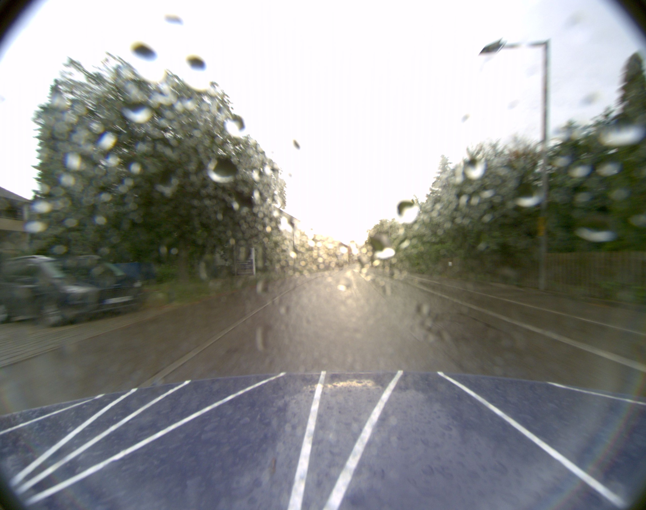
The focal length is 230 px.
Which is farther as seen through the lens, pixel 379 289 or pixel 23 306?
pixel 379 289

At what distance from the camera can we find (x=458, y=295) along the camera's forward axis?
9.29m

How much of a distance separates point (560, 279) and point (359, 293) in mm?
6583

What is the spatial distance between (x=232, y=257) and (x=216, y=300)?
24.7 ft

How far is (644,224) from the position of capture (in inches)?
204

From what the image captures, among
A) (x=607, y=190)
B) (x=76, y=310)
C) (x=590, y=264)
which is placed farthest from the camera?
(x=607, y=190)

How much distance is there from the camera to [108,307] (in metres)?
5.42

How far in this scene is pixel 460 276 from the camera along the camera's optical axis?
1285 centimetres

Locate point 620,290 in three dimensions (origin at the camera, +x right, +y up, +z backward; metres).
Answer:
(7.03, -0.78, -5.38)

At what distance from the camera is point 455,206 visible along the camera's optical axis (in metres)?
9.98

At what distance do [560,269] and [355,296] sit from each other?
256 inches

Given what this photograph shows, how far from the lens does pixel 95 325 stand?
18.2 feet

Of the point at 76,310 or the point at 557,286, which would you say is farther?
the point at 557,286

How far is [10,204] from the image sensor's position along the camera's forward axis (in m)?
21.2

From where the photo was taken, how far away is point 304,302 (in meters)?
8.12

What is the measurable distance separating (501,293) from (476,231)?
2744 millimetres

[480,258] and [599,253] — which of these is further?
[480,258]

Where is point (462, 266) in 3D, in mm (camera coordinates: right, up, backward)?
(7704, -482, -12596)

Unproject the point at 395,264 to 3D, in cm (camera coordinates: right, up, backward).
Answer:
(1003, -91, -3194)

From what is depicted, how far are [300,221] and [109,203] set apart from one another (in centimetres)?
3080

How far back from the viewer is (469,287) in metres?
11.0

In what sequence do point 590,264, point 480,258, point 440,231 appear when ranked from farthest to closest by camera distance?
1. point 440,231
2. point 480,258
3. point 590,264

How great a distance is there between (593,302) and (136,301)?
1221cm
